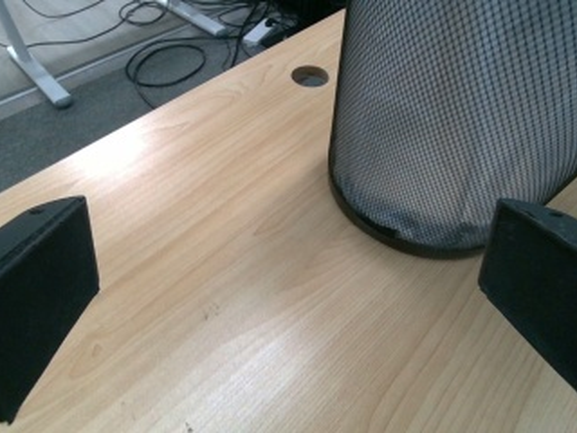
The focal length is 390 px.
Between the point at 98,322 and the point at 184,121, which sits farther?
the point at 184,121

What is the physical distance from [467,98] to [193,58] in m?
1.609

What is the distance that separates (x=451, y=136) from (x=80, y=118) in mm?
1450

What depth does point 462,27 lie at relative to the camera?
21.0 cm

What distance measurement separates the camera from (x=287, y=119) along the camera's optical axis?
0.454m

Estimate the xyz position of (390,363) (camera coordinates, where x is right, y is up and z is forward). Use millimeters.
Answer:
(74, -108, 293)

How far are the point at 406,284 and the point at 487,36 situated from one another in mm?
196

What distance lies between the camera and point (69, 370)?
0.272 meters

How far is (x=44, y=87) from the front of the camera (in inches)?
56.01

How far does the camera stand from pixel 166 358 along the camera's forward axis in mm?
282

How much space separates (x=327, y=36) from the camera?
56.9 cm

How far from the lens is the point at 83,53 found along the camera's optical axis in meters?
1.638

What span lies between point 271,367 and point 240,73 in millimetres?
373

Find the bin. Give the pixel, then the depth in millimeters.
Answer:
(467, 116), 245 millimeters

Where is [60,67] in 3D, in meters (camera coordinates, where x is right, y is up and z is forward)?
(-0.952, 0.621, 1.565)

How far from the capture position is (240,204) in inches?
14.74

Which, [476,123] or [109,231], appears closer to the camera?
[476,123]

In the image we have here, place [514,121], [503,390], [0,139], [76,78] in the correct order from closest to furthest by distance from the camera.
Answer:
[514,121]
[503,390]
[0,139]
[76,78]
